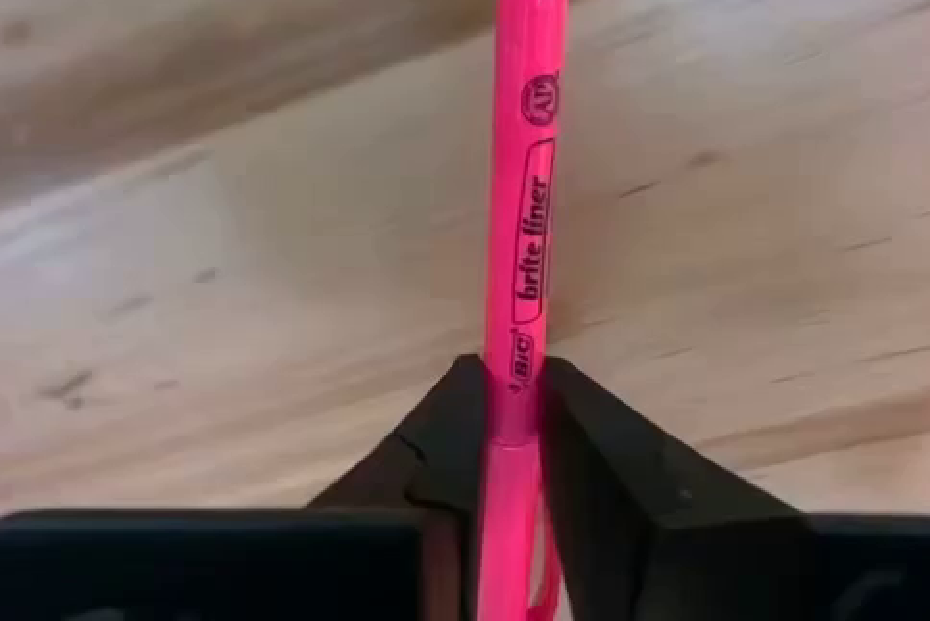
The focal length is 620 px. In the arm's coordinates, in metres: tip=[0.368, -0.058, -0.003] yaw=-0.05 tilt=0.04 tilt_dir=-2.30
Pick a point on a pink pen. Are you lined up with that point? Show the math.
Pink pen: at (523, 239)
Going straight down, the gripper lands at: (523, 388)
Error right in the picture: about -0.001 m
Error up in the picture: about 0.030 m
Picture right, in the arm's axes = (cos(yaw), sin(yaw)) = (cos(-0.05), sin(-0.05)) = (0.999, -0.050)
Picture up, in the arm's axes = (-sin(yaw), cos(yaw)) = (0.050, 0.999)
Move = error right * picture right + error up * picture up = -0.001 * (0.999, -0.050) + 0.030 * (0.050, 0.999) = (0.001, 0.030) m
New position = tip + move = (0.368, -0.058) + (0.001, 0.030) = (0.369, -0.028) m
Distance to move = sqrt(0.001^2 + 0.030^2) = 0.030 m
Lined up (within 0.02 m)? 0.030 >= 0.02, so no
